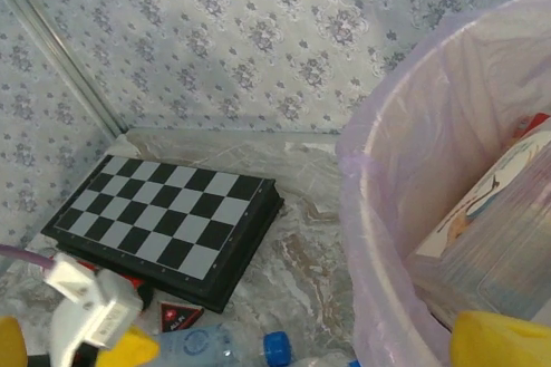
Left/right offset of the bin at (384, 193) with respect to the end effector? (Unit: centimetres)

Right: 6.3 cm

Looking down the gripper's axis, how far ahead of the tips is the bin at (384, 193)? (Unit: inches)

3.6 in

